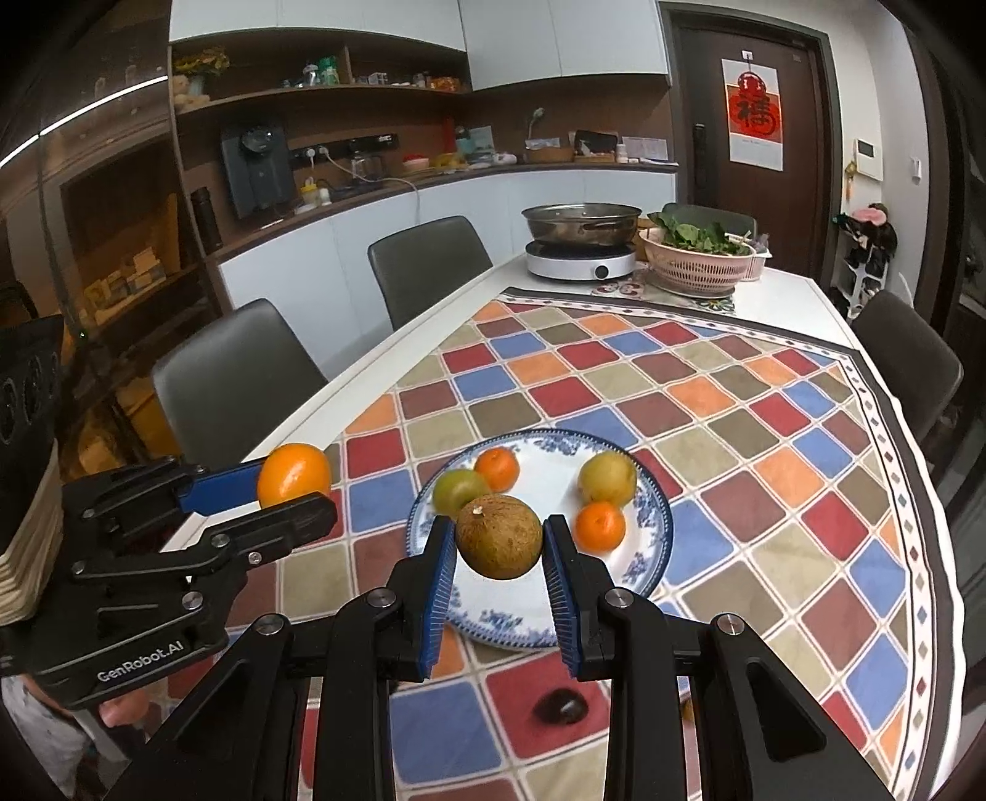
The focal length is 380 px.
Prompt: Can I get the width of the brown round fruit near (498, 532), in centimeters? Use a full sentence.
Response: In reality, the brown round fruit near (498, 532) is 2.5cm wide.

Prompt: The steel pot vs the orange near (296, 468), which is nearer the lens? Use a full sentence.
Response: Looking at the steel pot and the orange near (296, 468), the camera sits closer to the orange.

